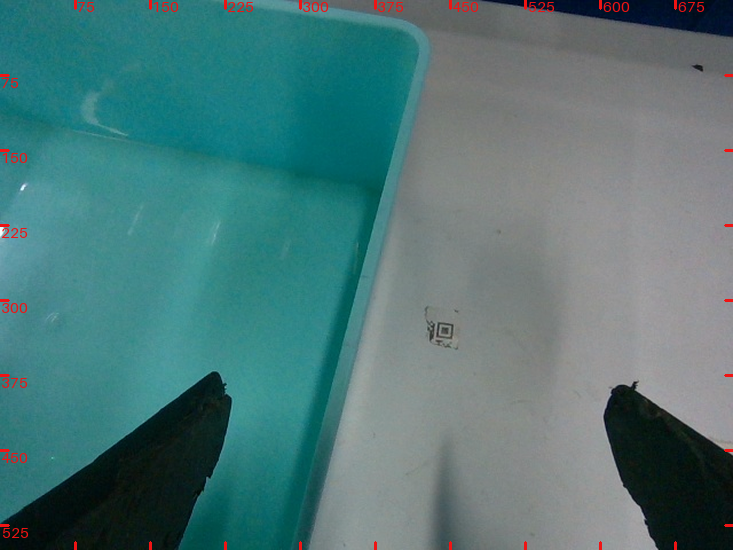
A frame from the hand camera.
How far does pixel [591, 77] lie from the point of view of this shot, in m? 0.277
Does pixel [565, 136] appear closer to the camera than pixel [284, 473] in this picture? No
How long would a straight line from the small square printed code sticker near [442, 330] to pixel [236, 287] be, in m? 0.103
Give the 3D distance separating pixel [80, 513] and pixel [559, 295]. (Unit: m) 0.213
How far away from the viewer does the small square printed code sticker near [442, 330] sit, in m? 0.221
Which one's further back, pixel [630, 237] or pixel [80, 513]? pixel [630, 237]
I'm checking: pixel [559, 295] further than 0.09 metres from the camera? Yes
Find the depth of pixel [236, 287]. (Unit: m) 0.228
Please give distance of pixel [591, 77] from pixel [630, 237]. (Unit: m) 0.108
